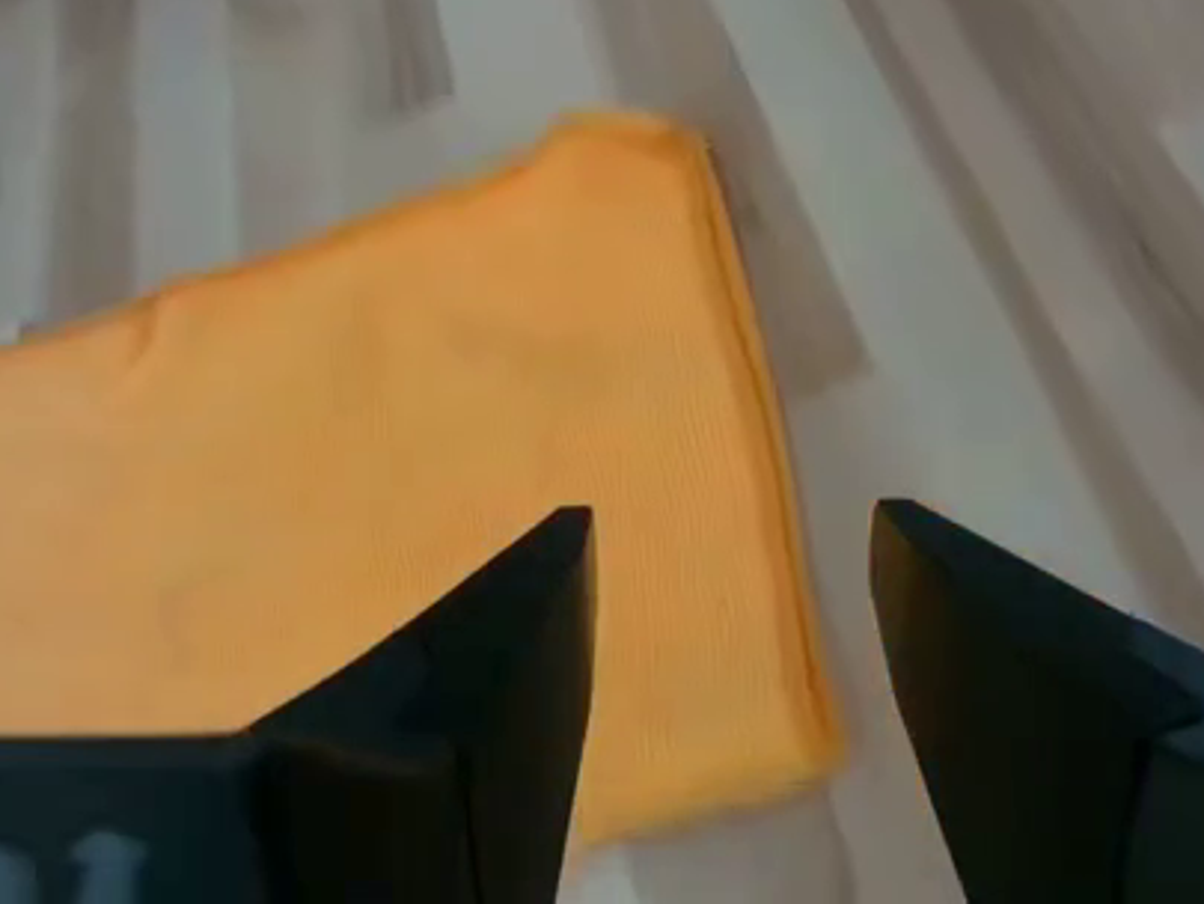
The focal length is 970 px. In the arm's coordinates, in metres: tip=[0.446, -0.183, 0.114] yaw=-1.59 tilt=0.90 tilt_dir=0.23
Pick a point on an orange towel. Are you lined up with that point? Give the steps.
Orange towel: pixel (301, 518)
Where the gripper would land if lowered straight down: (846, 717)
Gap right in the image: about -0.143 m
Gap up in the image: about 0.059 m
Image right, in the arm's axes = (cos(yaw), sin(yaw)) = (cos(-1.59), sin(-1.59)) = (-0.019, -1.000)
Image up, in the arm's axes = (-sin(yaw), cos(yaw)) = (1.000, -0.019)
Move = gap right * image right + gap up * image up = -0.143 * (-0.019, -1.000) + 0.059 * (1.000, -0.019) = (0.062, 0.142) m
Goal = tip + move = (0.446, -0.183) + (0.062, 0.142) = (0.508, -0.041) m
Distance to move = sqrt(0.062^2 + 0.142^2) = 0.155 m
Lined up (within 0.02 m)? 0.155 >= 0.02, so no
